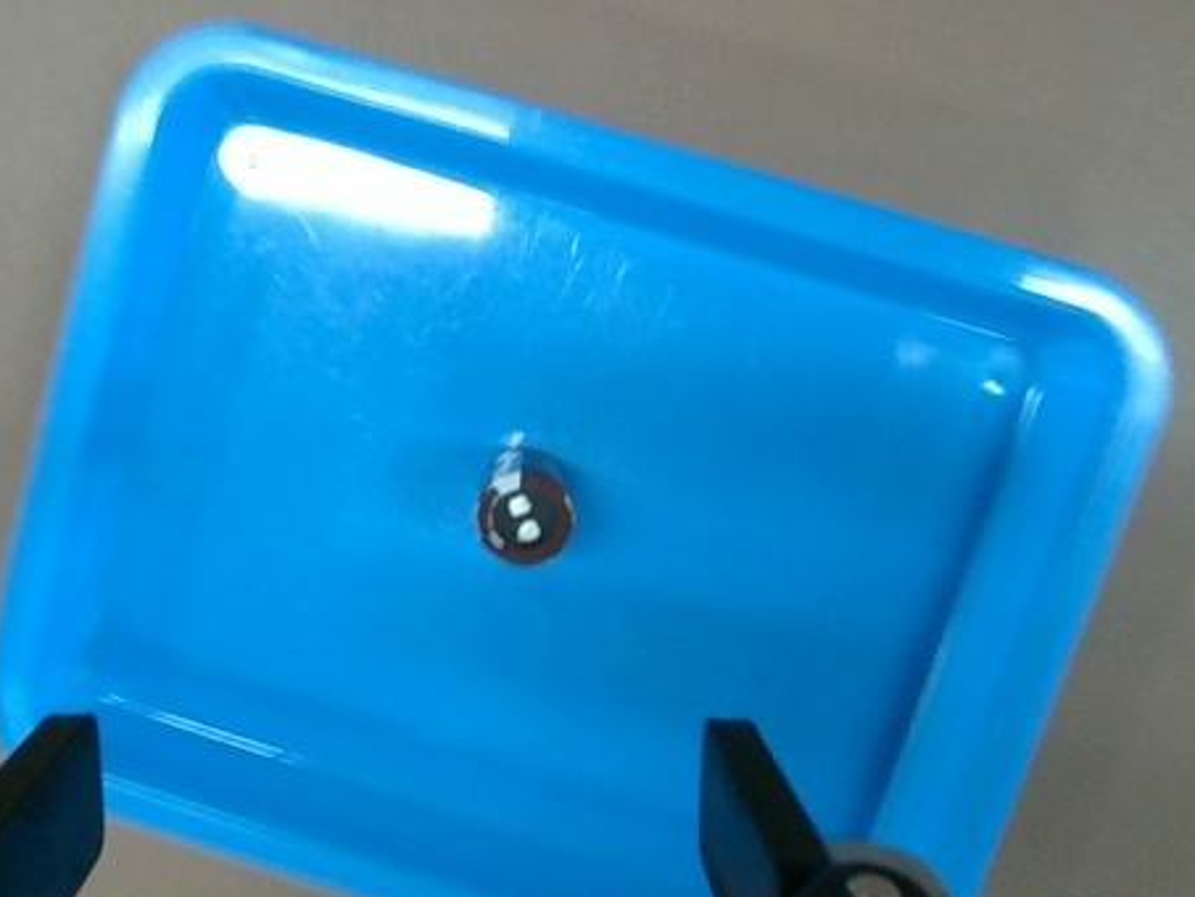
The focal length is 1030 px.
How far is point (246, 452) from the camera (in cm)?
35.6
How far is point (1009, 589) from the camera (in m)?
0.329
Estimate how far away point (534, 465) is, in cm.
33.2
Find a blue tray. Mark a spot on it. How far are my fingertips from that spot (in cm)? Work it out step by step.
Where the fingertips would meet: at (400, 777), depth: about 16.4 cm
Blue tray: at (853, 433), depth: about 34.0 cm
Ahead = object depth - fingertip depth = 34.0 - 16.4 = 17.6 cm
Right of the fingertips: about 14.0 cm
Down from the fingertips: about -4.8 cm
Total distance = sqrt(ahead^2 + right^2 + down^2) = sqrt(17.6^2 + 14.0^2 + (-4.8)^2) = 23.0 cm
